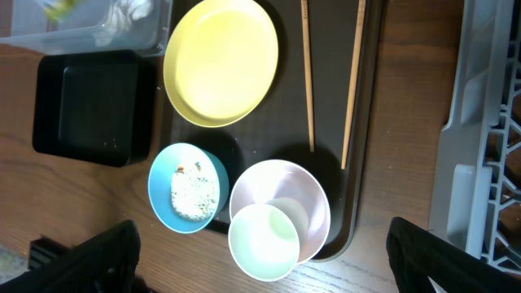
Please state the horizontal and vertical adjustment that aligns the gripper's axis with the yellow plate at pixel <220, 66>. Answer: For the TCP to aim directly at the yellow plate at pixel <220, 66>, the required in-plane correction is 5.7cm to the left and 1.6cm up.
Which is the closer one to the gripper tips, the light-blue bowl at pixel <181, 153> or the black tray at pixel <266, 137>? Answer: Given the light-blue bowl at pixel <181, 153> and the black tray at pixel <266, 137>, the closer one to the gripper is the black tray.
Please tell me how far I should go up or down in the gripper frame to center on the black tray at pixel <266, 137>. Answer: The up/down move of the end effector in its own frame that lines it up with the black tray at pixel <266, 137> is 6.6cm down.
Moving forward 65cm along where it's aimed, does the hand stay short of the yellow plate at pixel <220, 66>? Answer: No
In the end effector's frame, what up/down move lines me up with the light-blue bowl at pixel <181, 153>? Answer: The up/down offset of the light-blue bowl at pixel <181, 153> from the tool axis, in the gripper frame, is 9.9cm down.
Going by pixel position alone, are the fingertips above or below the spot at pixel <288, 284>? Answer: The fingertips appear above the spot at pixel <288, 284> in the photo.
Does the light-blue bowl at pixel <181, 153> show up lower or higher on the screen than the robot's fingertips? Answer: The light-blue bowl at pixel <181, 153> is higher in the camera image.
